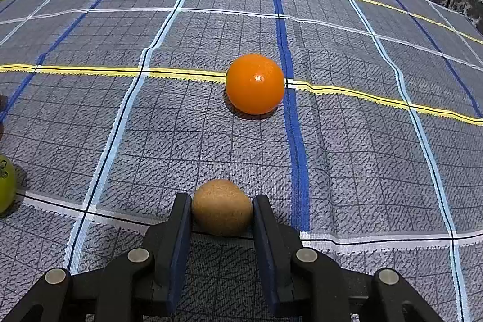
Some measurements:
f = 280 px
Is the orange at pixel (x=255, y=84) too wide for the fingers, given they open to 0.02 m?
yes

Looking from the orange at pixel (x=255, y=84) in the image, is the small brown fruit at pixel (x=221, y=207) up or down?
down

